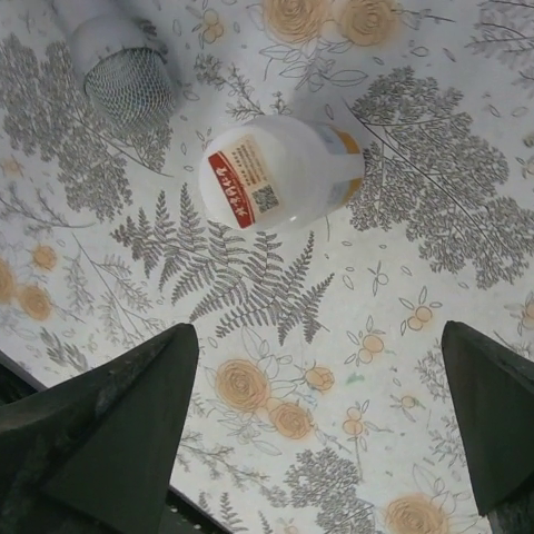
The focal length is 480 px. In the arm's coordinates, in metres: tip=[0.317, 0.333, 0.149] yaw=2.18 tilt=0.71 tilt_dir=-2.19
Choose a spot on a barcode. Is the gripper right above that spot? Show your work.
Barcode: at (266, 199)
Going straight down, the gripper lands at: (390, 253)
Offset right in the picture ~ -0.031 m
Offset up in the picture ~ 0.038 m
Picture right, in the arm's axes = (cos(yaw), sin(yaw)) = (cos(2.18), sin(2.18)) = (-0.572, 0.820)
Picture up, in the arm's axes = (-sin(yaw), cos(yaw)) = (-0.820, -0.572)
Move = offset right * picture right + offset up * picture up = -0.031 * (-0.572, 0.820) + 0.038 * (-0.820, -0.572) = (-0.013, -0.047) m
Target = tip + move = (0.317, 0.333) + (-0.013, -0.047) = (0.304, 0.286) m
Distance to move = sqrt((-0.013)**2 + (-0.047)**2) = 0.049 m
Lined up (within 0.02 m)? 0.049 >= 0.02, so no
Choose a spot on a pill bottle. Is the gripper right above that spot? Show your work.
Pill bottle: at (283, 169)
Going straight down, the gripper lands at: (390, 253)
Offset right in the picture ~ -0.025 m
Offset up in the picture ~ 0.049 m
Picture right, in the arm's axes = (cos(yaw), sin(yaw)) = (cos(2.18), sin(2.18)) = (-0.572, 0.820)
Picture up, in the arm's axes = (-sin(yaw), cos(yaw)) = (-0.820, -0.572)
Move = offset right * picture right + offset up * picture up = -0.025 * (-0.572, 0.820) + 0.049 * (-0.820, -0.572) = (-0.026, -0.049) m
Target = tip + move = (0.317, 0.333) + (-0.026, -0.049) = (0.291, 0.284) m
Distance to move = sqrt((-0.026)**2 + (-0.049)**2) = 0.055 m
Lined up (within 0.02 m)? 0.055 >= 0.02, so no
